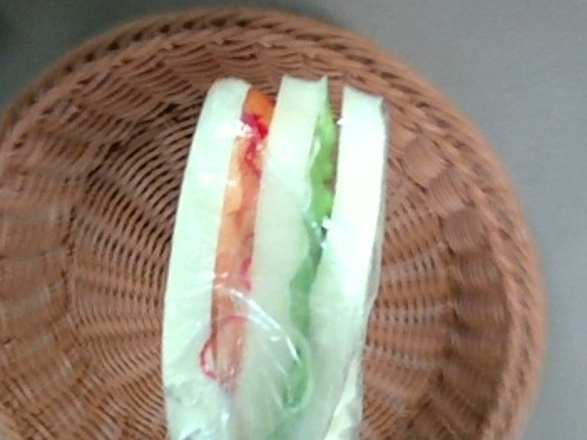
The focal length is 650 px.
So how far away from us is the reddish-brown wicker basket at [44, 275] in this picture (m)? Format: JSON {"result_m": 0.368}
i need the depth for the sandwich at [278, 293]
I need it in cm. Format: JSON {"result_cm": 13.9}
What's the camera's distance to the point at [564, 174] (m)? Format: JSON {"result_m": 0.321}
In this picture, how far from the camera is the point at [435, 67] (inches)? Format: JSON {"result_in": 12.8}
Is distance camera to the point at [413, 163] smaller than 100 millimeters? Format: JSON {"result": false}
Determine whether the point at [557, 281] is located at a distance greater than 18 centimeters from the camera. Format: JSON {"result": true}
